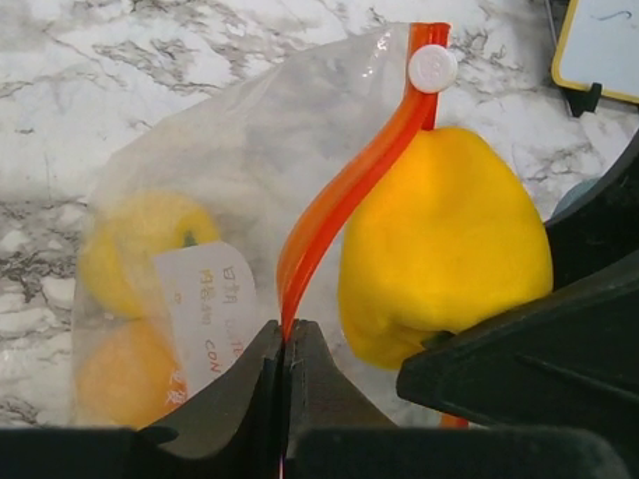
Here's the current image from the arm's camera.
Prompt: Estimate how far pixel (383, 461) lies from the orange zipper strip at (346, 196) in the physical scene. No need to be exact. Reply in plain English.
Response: My estimate is 5 inches.

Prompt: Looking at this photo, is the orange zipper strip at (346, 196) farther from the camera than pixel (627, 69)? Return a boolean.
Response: False

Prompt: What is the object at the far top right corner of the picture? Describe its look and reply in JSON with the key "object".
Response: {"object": "a white board or panel with a yellow edge"}

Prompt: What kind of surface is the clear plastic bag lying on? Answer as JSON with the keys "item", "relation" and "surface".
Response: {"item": "clear plastic bag", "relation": "on", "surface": "white and grey marble-patterned surface"}

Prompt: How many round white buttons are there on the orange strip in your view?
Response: There is one round white button on the orange strip.

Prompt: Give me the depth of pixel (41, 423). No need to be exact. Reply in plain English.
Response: 12 inches, roughly.

